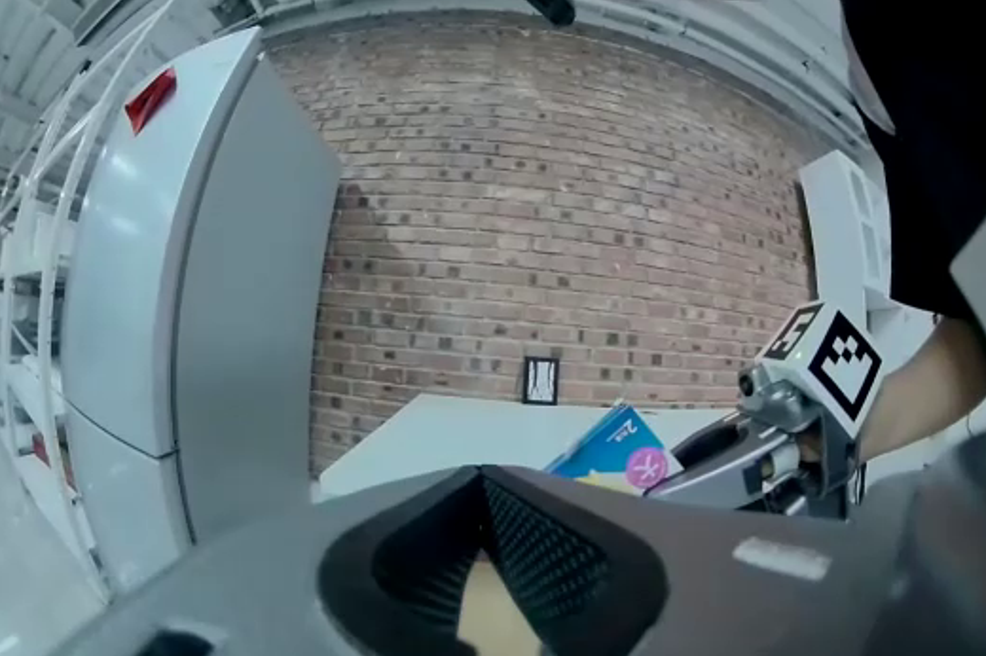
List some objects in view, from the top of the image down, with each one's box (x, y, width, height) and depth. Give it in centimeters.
1. small black picture frame: [521, 356, 40, 50], 87.4 cm
2. blue box: [546, 404, 125, 93], 17.7 cm

